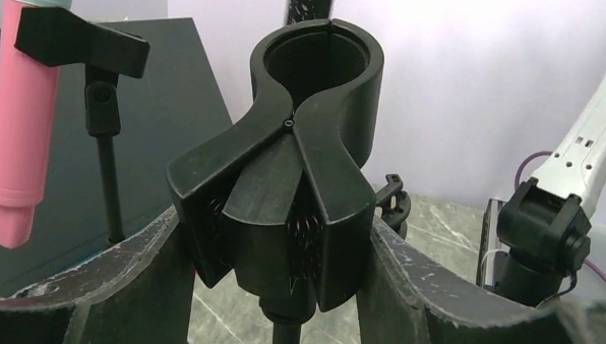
Question: Need to know the nearer one: the point at column 439, row 295 or the point at column 328, row 132.
Answer: Looks like the point at column 439, row 295.

Question: Does the point at column 283, row 170 appear deeper in the image than the point at column 93, row 205? True or false?
Answer: False.

Question: Camera-to-point at column 7, row 73 range?
Answer: Close to 25.9 centimetres.

